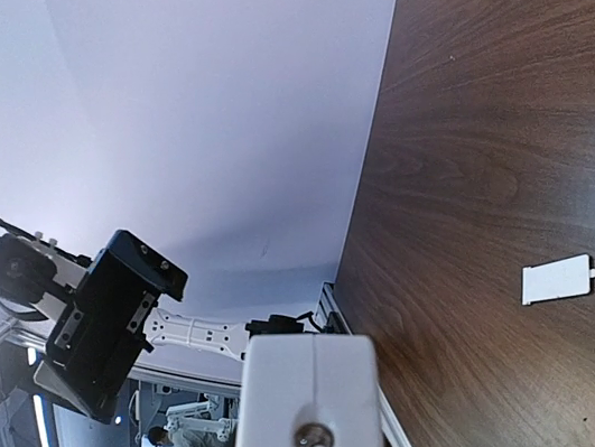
Seen from the camera, the surface at (x=539, y=173) lies at a depth of 24.1 centimeters.
The distance from the camera to the surface at (x=142, y=151) is 70.5 centimeters.
The camera's distance to the surface at (x=242, y=182) is greater than its distance to the surface at (x=421, y=159) by 28.2 centimeters.
Of the surface at (x=286, y=268) and the surface at (x=467, y=227), the one with the larger depth is the surface at (x=286, y=268).
The depth of the surface at (x=77, y=168) is 69.8 centimeters.
The 3D distance between the surface at (x=286, y=268) and the surface at (x=421, y=159) comes to 40.7 centimeters.
